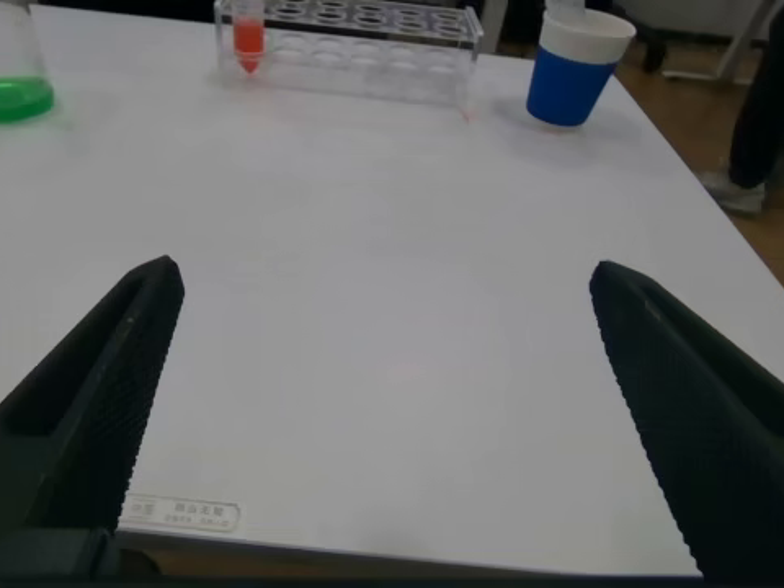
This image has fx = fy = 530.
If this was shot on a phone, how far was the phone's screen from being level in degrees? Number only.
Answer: 47
